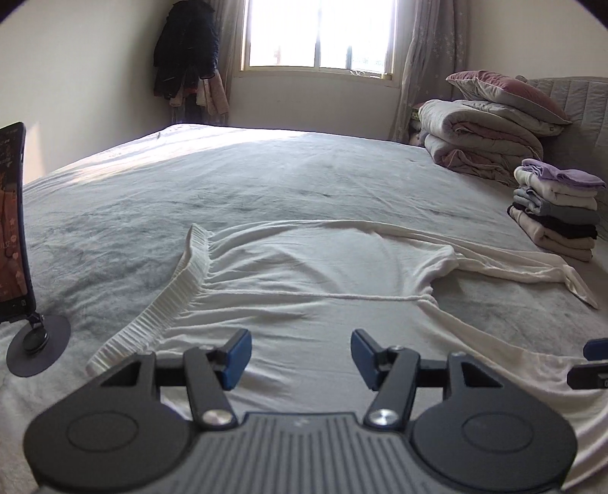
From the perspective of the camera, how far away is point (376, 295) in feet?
0.903

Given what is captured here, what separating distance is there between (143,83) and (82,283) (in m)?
2.446

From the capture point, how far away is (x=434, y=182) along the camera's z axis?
2.350 feet

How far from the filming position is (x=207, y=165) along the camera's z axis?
0.684 meters

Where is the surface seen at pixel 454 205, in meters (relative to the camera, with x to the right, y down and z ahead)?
(0.347, -0.139, 0.561)

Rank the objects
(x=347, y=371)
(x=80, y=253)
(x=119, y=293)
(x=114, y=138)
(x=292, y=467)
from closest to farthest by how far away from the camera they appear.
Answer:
1. (x=292, y=467)
2. (x=347, y=371)
3. (x=119, y=293)
4. (x=80, y=253)
5. (x=114, y=138)

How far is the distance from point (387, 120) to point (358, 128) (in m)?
0.283

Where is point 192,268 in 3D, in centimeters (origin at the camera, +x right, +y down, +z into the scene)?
(-10.4, 0.1, 26.1)

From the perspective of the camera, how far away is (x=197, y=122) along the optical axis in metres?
2.325

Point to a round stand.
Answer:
(54, 347)

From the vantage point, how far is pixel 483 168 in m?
0.911

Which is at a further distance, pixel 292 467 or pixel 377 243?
pixel 377 243

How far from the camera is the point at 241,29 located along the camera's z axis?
193.1cm

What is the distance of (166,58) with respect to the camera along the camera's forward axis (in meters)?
1.743

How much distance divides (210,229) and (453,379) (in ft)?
1.177

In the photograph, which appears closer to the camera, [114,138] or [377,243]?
[377,243]

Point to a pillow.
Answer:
[508,95]

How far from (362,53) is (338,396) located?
114.56 inches

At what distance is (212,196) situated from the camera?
0.491m

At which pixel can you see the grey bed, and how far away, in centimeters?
(266, 171), 64.9 centimeters
